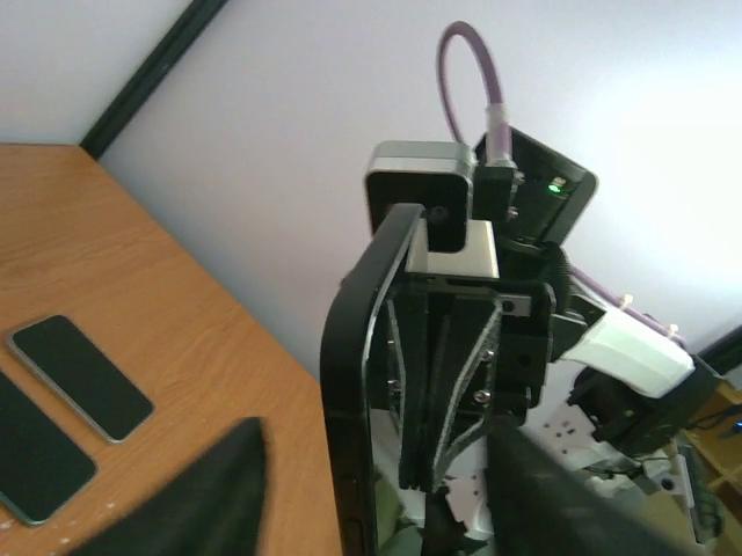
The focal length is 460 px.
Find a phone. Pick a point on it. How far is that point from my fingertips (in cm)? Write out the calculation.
Where the fingertips would meet: pixel (373, 445), depth ≈ 9.5 cm
Phone: pixel (52, 346), depth ≈ 44.7 cm
Ahead = object depth − fingertip depth = 44.7 − 9.5 = 35.2 cm
Right of the fingertips ≈ -31.4 cm
Down from the fingertips ≈ 3.3 cm
Straight-line distance = √(ahead² + right² + down²) = √(35.2² + (-31.4)² + 3.3²) = 47.3 cm
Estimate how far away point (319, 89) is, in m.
0.744
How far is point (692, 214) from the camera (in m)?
0.731
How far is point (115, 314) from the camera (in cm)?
55.3
